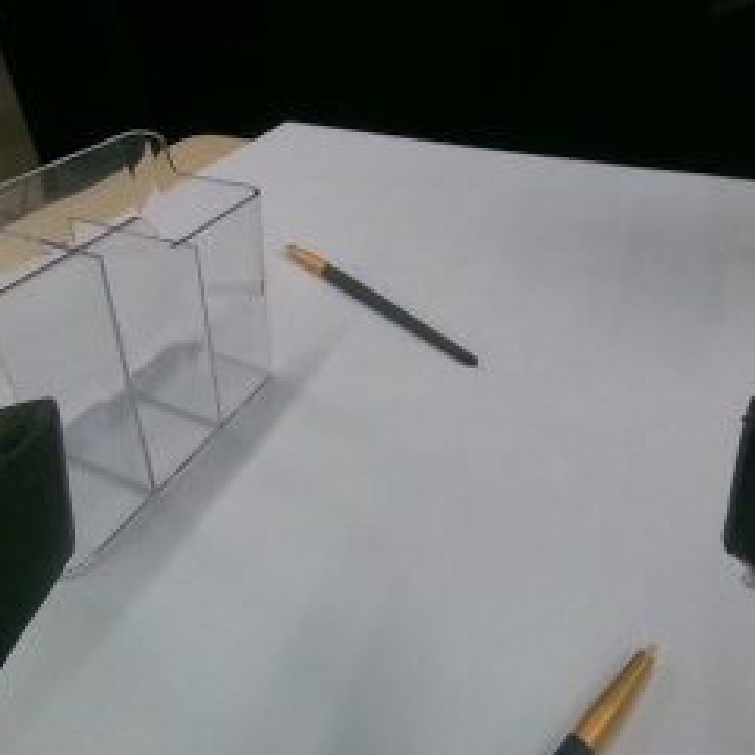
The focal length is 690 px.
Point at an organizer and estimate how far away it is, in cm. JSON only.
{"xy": [67, 290], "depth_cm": 18.2}
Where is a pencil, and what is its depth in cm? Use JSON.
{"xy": [309, 259], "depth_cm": 38.1}
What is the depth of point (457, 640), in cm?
19.9
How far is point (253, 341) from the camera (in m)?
0.278
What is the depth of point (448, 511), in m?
0.239
